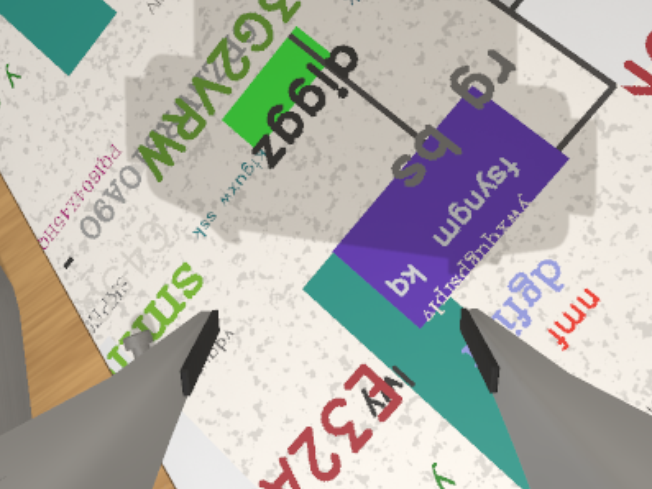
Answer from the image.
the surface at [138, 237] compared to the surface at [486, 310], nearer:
surface at [486, 310]
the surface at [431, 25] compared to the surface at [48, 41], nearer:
surface at [431, 25]
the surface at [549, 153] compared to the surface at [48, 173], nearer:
surface at [549, 153]
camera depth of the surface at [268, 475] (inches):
6.5
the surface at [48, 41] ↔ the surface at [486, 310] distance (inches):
7.5
